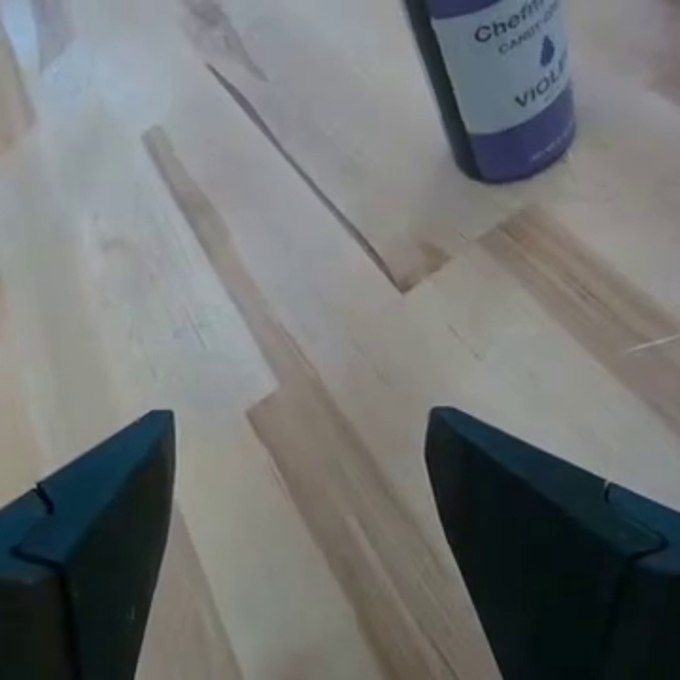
Q: Which way is the dark bottle seen at (501, 82) from the gripper, left or right?
A: Pretty sure it's right.
Q: How much further along its pointing direction must the tool tip go to reach the level of the dark bottle seen at (501, 82) in centimeters?
A: Still 6.2 centimetres.
Q: Estimate the vertical offset, in the gripper's own frame, from the end-effector axis to the dark bottle seen at (501, 82). Answer in centimeters.
A: About 6.2 centimetres up.
